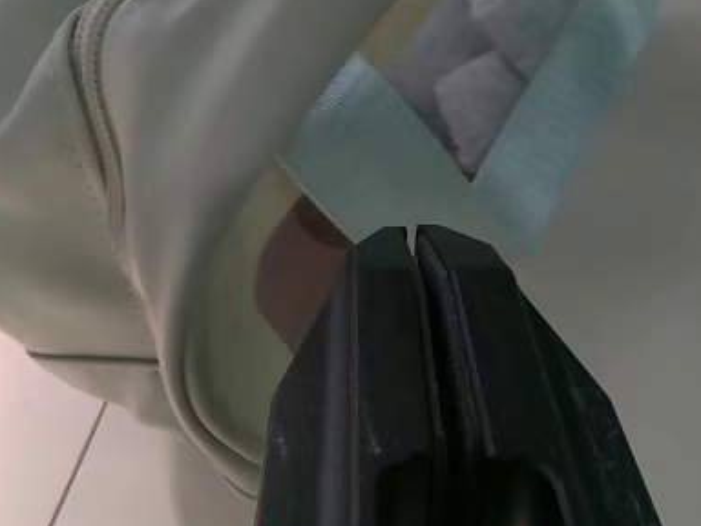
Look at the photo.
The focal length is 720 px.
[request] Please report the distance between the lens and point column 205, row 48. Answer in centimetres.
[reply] approx. 11.0 cm
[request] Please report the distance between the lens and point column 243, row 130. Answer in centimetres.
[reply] approx. 10.4 cm
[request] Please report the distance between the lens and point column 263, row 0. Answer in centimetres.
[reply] approx. 10.9 cm
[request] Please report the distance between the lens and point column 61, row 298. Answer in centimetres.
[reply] approx. 14.6 cm
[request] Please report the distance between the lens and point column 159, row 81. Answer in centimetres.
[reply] approx. 11.0 cm
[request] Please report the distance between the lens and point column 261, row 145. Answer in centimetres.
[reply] approx. 10.4 cm
